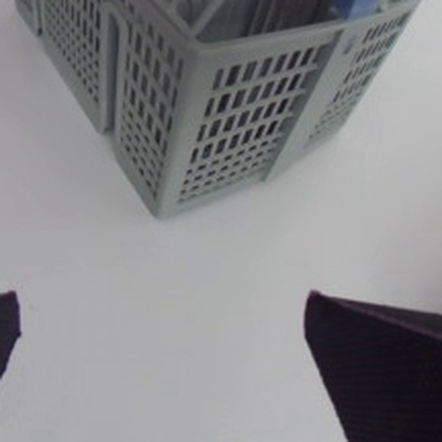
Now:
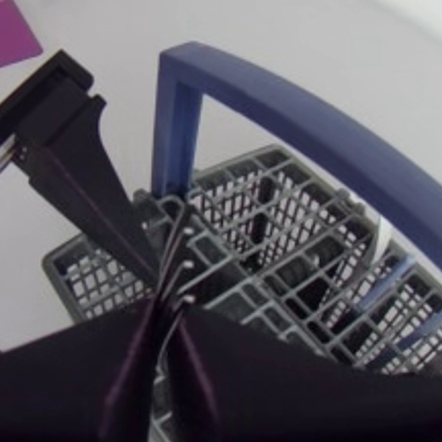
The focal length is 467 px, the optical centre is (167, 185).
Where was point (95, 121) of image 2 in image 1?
out of view
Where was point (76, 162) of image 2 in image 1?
out of view
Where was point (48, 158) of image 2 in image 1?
out of view
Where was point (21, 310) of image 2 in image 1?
out of view
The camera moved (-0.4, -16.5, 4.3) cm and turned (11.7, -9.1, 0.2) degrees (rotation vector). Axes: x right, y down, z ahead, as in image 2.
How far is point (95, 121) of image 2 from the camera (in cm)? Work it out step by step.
Match in image 1: out of view, so can't triangulate
Depth by eye ≈ 17.0 cm
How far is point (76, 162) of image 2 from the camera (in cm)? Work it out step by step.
Match in image 1: out of view, so can't triangulate
Depth by eye ≈ 16.4 cm
